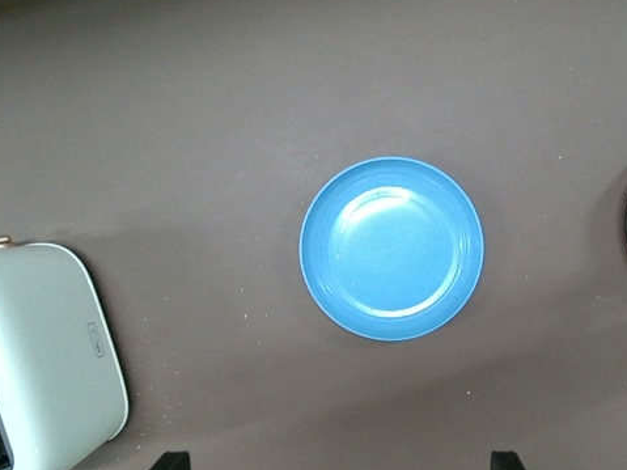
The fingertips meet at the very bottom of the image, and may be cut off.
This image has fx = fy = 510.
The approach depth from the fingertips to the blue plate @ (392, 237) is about 40.2 cm.
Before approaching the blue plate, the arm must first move 2.9 cm right and 6.3 cm up.
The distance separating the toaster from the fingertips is 38.7 cm.
